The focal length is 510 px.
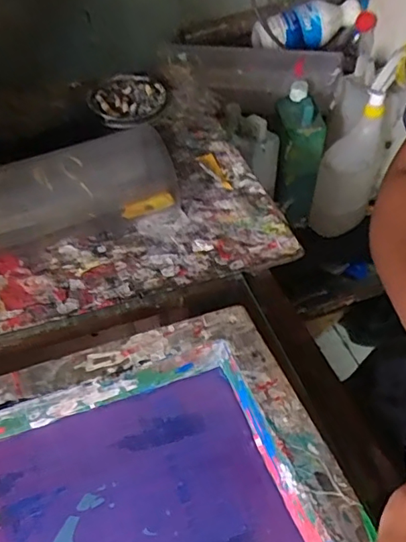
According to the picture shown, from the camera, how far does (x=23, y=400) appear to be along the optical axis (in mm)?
351

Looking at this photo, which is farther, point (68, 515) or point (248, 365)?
point (248, 365)

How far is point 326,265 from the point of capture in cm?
113.4

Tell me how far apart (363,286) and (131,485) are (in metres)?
0.934

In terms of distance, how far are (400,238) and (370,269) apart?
872 mm

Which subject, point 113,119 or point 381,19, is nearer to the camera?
point 113,119

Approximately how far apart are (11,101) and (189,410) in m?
0.526

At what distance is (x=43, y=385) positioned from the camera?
0.360 metres

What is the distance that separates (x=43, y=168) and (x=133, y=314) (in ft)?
0.580

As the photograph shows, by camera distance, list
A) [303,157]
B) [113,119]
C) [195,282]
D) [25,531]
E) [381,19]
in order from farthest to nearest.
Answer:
[381,19] > [303,157] > [113,119] > [195,282] > [25,531]

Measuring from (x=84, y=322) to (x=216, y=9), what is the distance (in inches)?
30.75

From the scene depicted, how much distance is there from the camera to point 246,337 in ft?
1.296

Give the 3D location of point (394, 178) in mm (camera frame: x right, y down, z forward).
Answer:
(131, -59, 376)

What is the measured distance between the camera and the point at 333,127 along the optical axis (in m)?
0.934

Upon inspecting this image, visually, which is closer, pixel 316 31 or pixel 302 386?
pixel 302 386

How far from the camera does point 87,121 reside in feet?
2.278

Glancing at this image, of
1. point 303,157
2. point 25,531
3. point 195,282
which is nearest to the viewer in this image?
point 25,531

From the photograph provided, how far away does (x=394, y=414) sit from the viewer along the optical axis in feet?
1.296

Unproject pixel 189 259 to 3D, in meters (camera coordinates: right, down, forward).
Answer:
(-0.015, -0.007, 0.513)

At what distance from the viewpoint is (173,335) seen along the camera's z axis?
393 mm

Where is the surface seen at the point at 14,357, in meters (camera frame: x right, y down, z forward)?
(-0.173, 0.081, 0.449)

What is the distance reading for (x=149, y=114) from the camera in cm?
67.7

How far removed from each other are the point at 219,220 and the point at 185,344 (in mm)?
198
